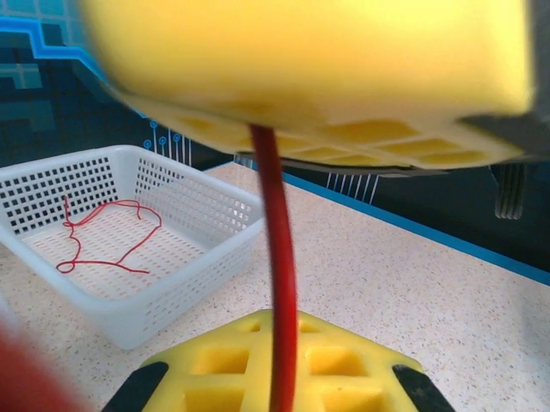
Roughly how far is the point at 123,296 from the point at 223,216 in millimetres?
170

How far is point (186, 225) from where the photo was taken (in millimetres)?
538

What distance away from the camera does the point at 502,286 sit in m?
0.52

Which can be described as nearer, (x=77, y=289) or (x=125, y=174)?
(x=77, y=289)

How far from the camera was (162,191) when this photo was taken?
558mm

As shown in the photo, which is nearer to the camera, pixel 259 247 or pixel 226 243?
pixel 226 243

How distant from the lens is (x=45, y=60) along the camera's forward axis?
18.93 inches

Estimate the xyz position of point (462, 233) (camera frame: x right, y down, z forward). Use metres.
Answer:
(0.368, 0.054, 0.651)

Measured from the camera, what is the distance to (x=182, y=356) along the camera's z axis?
0.07 m

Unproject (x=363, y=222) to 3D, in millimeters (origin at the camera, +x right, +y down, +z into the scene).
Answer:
(173, 34, 655)

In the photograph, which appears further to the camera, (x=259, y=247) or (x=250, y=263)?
(x=259, y=247)

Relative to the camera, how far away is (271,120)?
0.03 meters

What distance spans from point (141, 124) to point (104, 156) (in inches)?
4.41

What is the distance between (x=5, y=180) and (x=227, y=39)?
56.5 cm

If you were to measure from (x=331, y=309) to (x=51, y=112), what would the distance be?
50.7 centimetres

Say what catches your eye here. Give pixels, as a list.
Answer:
- thin red wire cable [275,215]

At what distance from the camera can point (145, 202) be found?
58.3 centimetres

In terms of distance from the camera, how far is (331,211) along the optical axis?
68.2cm
